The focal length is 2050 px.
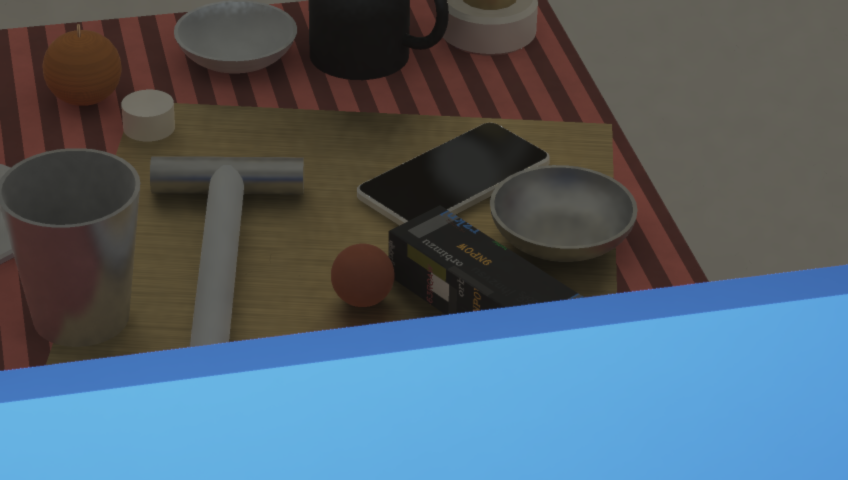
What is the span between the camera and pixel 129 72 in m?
1.629

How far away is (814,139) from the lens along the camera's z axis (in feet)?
10.474

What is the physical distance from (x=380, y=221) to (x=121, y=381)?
66.3 cm

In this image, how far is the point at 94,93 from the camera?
1562mm

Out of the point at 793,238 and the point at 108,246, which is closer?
the point at 108,246

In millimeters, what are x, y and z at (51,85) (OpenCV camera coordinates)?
(-284, -118, 1564)

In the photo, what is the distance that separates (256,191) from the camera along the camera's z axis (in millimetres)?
1481

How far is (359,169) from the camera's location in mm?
1521

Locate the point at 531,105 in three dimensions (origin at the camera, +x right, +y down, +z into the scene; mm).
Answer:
(84, -105, 1600)

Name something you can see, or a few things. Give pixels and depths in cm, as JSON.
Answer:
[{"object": "cup", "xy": [73, 258], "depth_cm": 128.9}]

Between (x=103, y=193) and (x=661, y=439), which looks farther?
(x=103, y=193)

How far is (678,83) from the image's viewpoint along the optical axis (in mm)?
3323

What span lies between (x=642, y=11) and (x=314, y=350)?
9.028 ft

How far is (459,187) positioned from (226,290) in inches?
8.50

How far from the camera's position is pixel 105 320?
1.336m

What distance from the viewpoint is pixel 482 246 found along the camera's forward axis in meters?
1.377

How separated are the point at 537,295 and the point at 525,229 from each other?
129 millimetres

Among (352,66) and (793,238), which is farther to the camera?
(793,238)
